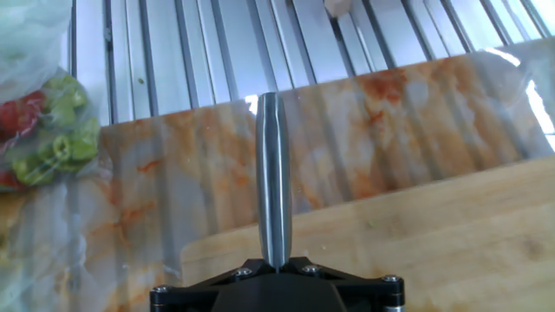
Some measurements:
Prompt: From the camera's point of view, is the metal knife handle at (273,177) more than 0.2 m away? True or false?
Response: False

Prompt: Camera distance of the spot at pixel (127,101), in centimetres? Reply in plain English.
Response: The spot at pixel (127,101) appears at a camera distance of 39.6 cm.

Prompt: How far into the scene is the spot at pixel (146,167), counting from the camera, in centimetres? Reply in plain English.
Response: Looking through the camera, the spot at pixel (146,167) is about 36.5 cm away.

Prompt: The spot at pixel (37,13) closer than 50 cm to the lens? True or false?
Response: True

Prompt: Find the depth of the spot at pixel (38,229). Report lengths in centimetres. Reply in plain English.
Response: The spot at pixel (38,229) appears at a camera distance of 34.7 cm.

